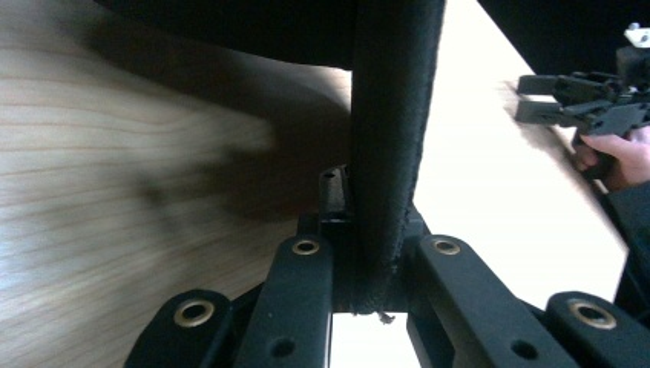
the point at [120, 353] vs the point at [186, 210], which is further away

the point at [186, 210]

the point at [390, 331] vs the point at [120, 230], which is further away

the point at [390, 331]

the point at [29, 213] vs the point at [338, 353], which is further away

the point at [338, 353]

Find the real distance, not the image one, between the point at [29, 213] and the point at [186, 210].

4.5cm

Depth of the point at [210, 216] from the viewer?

13.0cm

